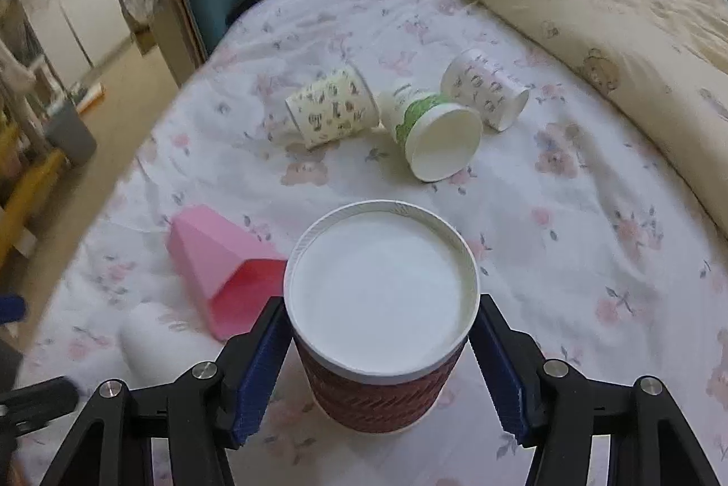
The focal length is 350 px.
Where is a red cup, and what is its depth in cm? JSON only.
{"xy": [379, 345], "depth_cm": 8.8}
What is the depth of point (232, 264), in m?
0.19
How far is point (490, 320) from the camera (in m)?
0.10
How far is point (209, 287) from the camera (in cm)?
18.4
